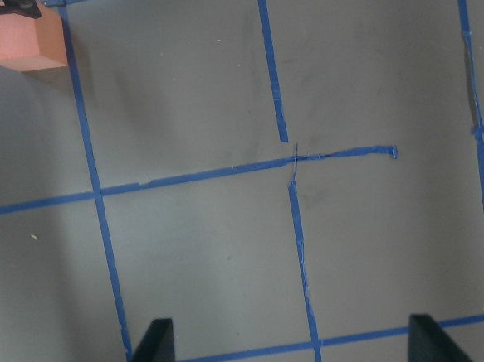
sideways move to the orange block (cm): left by 26.4
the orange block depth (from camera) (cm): 41.4
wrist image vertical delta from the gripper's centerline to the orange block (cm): up by 18.5
